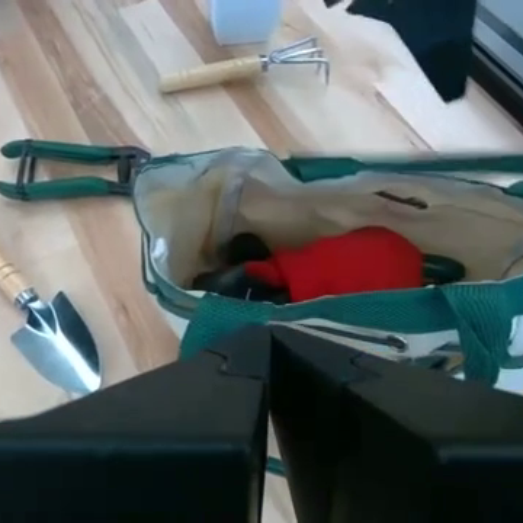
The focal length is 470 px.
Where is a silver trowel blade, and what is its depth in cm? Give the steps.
Position in the image: (53, 340)
Opposite edges: (36, 370), (87, 326)
Size in pixels = √((87 − 36)² + (370 − 326)²) = 67 px
Physical size ≈ 4.2 cm
Distance = focal length × physical size / size in pixels = 470 × 4.2 / 67 = 29.5 cm
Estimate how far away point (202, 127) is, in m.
0.410
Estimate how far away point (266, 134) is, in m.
0.411
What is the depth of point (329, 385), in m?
0.065
